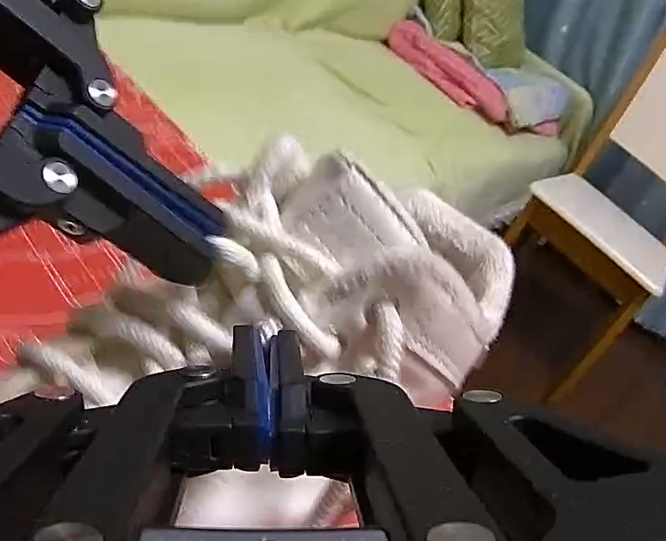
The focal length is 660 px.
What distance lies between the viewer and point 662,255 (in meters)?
1.603

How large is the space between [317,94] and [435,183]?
30.4 centimetres

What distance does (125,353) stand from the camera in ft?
0.534

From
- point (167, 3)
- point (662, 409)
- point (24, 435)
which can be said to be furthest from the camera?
point (662, 409)

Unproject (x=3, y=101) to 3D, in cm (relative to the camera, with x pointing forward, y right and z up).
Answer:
(39.4, -22.1, 11.1)

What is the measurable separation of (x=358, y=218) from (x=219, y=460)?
8.5 centimetres

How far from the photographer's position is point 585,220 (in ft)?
4.973

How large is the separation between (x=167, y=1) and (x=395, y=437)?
1.326 metres

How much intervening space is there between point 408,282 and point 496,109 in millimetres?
1655

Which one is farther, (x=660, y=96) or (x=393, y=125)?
(x=660, y=96)

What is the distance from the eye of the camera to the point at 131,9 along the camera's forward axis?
118.8 cm

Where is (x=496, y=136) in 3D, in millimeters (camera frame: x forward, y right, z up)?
(1680, 434, 345)

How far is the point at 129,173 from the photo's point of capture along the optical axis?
15.1 cm

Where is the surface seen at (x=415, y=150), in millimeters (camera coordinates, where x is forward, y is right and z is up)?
(1369, 175, 250)

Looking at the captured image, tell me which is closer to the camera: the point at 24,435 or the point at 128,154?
the point at 24,435

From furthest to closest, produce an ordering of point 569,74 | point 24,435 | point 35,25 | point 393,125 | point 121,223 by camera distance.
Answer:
point 569,74, point 393,125, point 121,223, point 35,25, point 24,435

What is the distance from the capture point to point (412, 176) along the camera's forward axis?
1269mm

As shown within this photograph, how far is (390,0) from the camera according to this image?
173.3 centimetres

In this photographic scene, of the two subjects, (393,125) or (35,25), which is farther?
(393,125)

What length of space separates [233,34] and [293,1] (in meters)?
0.224

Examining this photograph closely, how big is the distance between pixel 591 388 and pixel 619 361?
0.848ft

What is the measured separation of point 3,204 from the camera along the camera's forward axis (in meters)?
0.124

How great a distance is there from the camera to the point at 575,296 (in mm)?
2146
